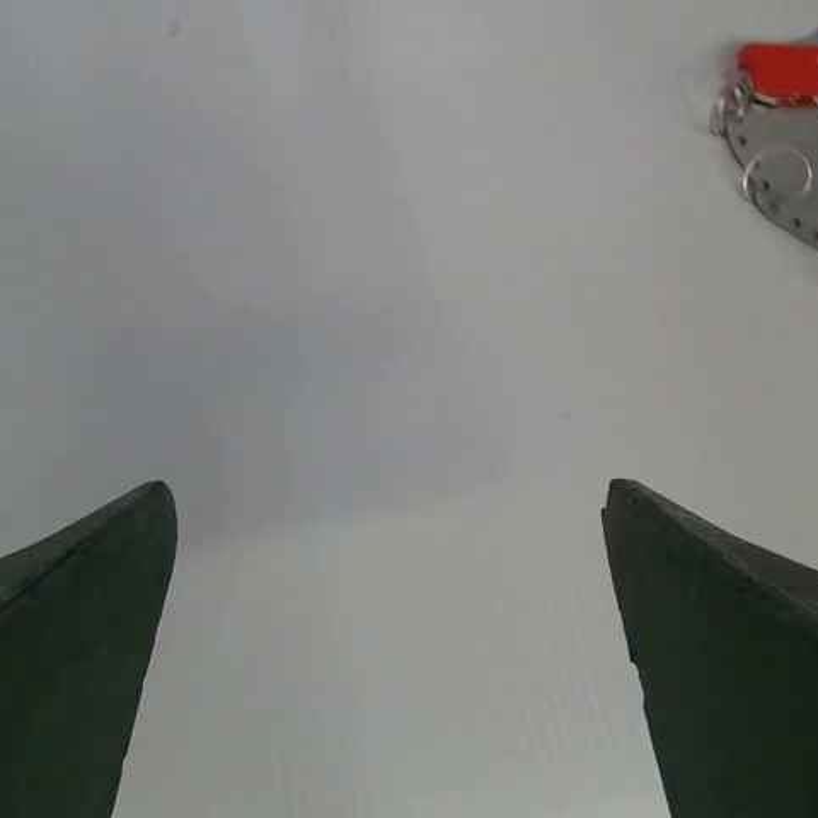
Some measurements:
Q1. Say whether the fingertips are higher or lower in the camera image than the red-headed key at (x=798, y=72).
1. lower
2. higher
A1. 1.

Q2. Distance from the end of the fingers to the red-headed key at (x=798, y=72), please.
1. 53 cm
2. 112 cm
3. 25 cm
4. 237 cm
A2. 3.

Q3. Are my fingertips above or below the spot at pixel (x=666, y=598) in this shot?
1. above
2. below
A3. 1.

